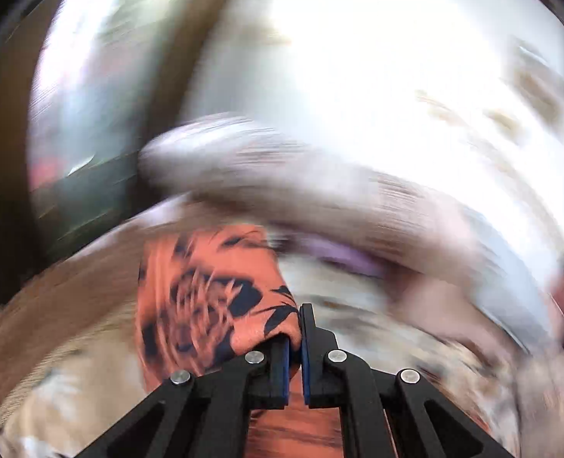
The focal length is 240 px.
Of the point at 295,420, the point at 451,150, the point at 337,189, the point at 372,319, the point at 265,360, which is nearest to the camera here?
the point at 265,360

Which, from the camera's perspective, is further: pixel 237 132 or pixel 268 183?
pixel 237 132

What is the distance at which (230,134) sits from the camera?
491 millimetres

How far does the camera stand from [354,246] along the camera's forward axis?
0.441 metres

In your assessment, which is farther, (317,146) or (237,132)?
(317,146)

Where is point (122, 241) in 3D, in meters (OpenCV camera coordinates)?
(-0.276, 0.015, 0.340)

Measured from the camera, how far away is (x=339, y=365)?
6.2 centimetres

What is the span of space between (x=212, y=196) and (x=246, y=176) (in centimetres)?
10.1

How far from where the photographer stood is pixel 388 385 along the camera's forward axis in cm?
5.4

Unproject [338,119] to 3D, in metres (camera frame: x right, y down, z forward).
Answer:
(0.183, -0.368, 0.709)

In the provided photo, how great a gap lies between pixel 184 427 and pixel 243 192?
0.399m

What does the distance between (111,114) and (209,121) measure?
32.4 centimetres

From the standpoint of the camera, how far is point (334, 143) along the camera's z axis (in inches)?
29.37

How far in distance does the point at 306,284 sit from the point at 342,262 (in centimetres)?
8.6

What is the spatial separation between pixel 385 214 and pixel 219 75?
2.712 ft

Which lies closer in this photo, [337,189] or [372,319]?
[337,189]

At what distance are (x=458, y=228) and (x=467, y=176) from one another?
43.3 centimetres

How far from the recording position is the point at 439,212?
38.0cm

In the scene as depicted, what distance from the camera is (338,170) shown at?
447mm

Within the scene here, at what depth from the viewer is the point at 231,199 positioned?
1.476 ft

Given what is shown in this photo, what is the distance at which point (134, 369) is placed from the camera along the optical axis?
0.666ft

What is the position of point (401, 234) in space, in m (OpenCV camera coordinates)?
(0.203, 0.007, 0.366)

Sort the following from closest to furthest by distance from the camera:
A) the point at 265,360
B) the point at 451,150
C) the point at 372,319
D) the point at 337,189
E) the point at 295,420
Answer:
the point at 265,360 → the point at 295,420 → the point at 337,189 → the point at 372,319 → the point at 451,150
